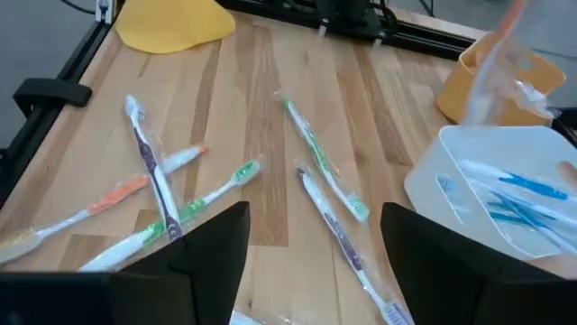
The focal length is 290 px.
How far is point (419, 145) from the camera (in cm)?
40.3
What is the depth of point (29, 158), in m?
0.256
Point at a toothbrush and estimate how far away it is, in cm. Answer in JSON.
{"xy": [24, 242], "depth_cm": 21.4}
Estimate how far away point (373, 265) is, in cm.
27.9
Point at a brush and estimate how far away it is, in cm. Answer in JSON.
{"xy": [347, 197], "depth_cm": 30.9}
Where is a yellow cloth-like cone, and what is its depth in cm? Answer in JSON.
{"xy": [163, 26], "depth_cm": 38.1}
